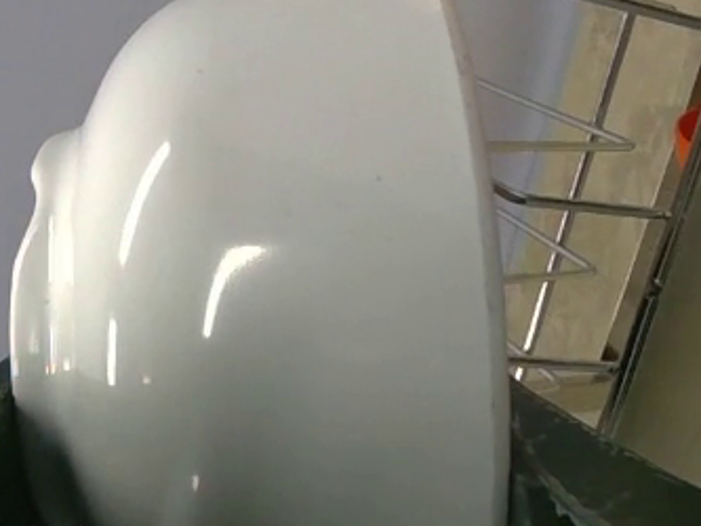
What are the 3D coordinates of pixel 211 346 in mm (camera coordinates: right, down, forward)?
(-15, 9, 97)

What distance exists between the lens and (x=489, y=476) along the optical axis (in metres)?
0.10

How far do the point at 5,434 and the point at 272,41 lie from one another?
0.06 meters

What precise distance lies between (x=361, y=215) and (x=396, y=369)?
0.02 m

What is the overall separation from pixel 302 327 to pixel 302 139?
0.02 m

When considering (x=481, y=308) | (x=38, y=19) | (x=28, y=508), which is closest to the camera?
(x=481, y=308)

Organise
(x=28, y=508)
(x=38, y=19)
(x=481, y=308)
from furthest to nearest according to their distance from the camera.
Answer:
(x=38, y=19) > (x=28, y=508) > (x=481, y=308)

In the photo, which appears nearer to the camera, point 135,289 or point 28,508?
point 135,289

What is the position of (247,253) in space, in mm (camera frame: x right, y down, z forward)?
(-11, -1, 96)

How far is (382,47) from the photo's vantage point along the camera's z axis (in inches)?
3.94

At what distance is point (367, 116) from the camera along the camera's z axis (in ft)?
0.32

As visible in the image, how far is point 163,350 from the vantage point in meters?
0.10

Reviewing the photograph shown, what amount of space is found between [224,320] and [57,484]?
0.117 ft

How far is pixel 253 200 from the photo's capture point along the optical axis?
0.317 ft

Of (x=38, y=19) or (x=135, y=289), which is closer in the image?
(x=135, y=289)

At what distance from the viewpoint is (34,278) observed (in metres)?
0.11

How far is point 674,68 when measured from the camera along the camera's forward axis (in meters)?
0.60

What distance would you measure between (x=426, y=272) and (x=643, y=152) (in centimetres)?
57.0

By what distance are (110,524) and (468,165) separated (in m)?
0.06

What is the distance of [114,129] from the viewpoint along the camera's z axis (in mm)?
105

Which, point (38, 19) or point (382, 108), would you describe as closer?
point (382, 108)

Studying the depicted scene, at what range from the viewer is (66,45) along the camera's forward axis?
56.1 centimetres

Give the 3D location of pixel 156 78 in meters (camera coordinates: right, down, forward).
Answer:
(-0.023, -0.022, 0.105)
